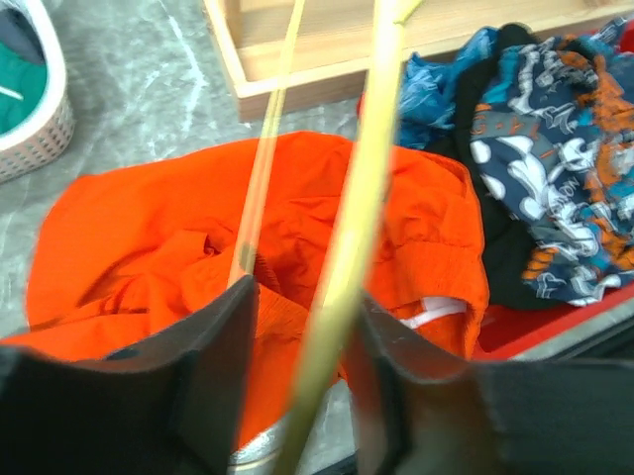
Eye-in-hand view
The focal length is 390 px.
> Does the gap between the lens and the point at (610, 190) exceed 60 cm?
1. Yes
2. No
2.
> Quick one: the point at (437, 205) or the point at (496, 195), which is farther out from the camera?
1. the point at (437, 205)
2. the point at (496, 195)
2.
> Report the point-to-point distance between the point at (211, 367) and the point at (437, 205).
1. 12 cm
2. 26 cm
2.
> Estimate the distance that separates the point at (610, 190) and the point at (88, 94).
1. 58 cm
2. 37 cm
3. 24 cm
1.
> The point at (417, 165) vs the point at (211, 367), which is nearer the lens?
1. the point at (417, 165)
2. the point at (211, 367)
2.
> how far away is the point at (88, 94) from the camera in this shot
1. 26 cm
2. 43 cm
2.
